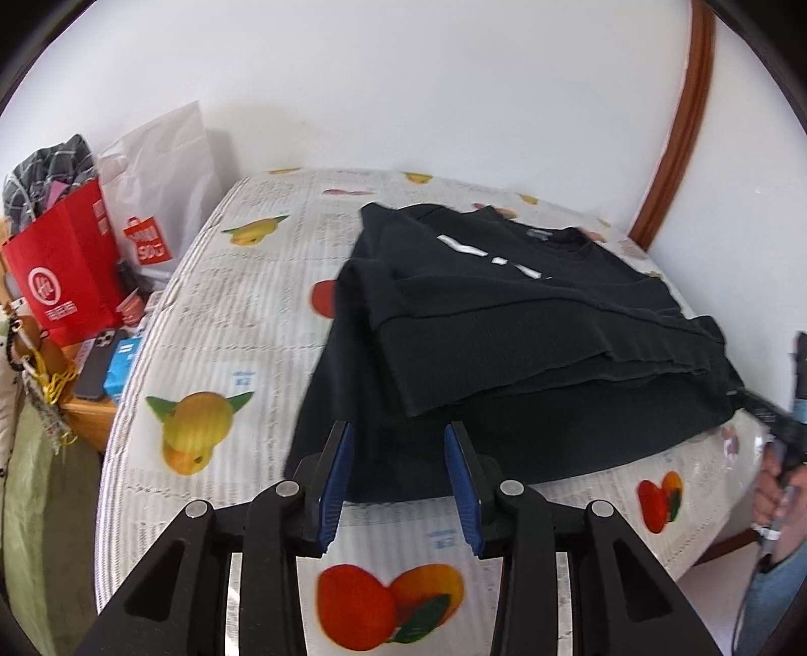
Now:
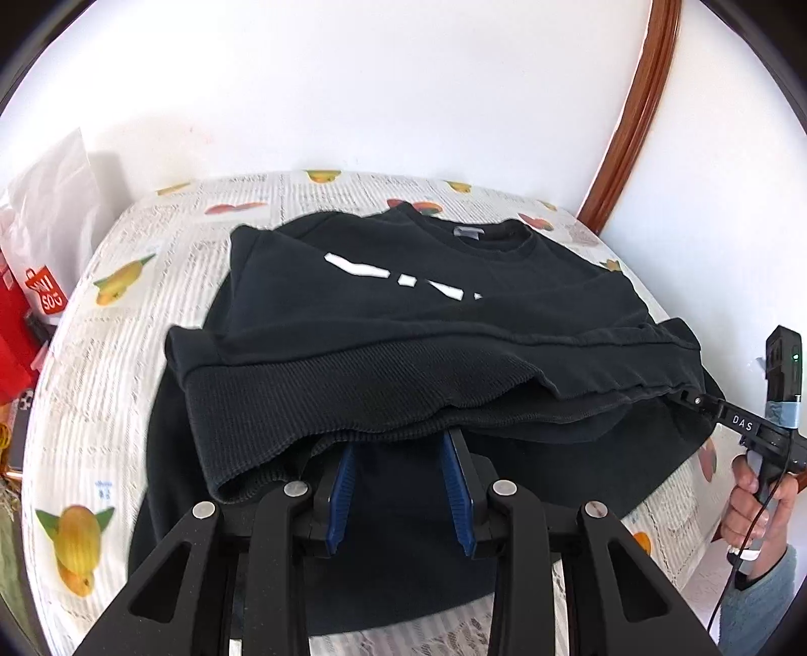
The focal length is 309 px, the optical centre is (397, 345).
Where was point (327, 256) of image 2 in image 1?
[439, 236]
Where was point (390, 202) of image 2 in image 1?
[475, 205]
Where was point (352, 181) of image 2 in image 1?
[443, 185]
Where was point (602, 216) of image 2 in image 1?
[649, 235]
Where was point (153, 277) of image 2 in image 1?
[288, 232]
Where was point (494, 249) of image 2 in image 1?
[559, 249]
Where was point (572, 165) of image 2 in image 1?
[624, 187]
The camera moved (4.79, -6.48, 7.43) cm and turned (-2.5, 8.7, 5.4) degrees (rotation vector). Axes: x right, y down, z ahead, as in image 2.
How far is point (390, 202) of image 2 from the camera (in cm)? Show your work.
In image 1: (475, 205)
Lens distortion: too large to triangulate
Depth ≈ 40.6 cm
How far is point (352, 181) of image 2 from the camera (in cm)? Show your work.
In image 1: (443, 185)
Lens distortion: too large to triangulate
Depth ≈ 43.2 cm
